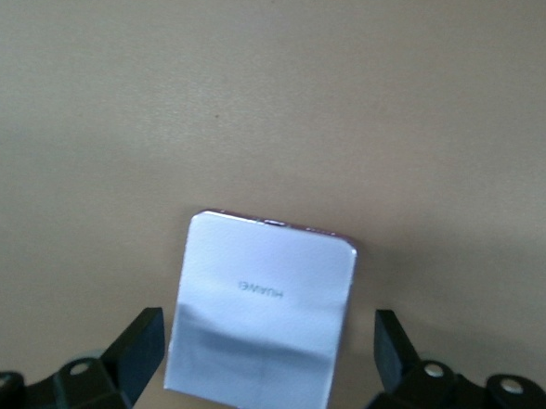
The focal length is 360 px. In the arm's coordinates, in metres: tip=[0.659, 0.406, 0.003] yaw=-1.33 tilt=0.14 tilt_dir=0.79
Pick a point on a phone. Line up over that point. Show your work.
Phone: at (262, 312)
Going straight down, the gripper lands at: (273, 318)
Error right in the picture ≈ -0.003 m
Error up in the picture ≈ 0.005 m
Picture right, in the arm's axes = (cos(yaw), sin(yaw)) = (cos(-1.33), sin(-1.33)) = (0.238, -0.971)
Picture up, in the arm's axes = (-sin(yaw), cos(yaw)) = (0.971, 0.238)
Move = error right × picture right + error up × picture up = -0.003 × (0.238, -0.971) + 0.005 × (0.971, 0.238) = (0.004, 0.004) m
Target = tip + move = (0.659, 0.406) + (0.004, 0.004) = (0.663, 0.410) m
Distance to move = √(0.004² + 0.004²) = 0.006 m
Lined up already (within 0.02 m)? 0.006 < 0.02, so yes
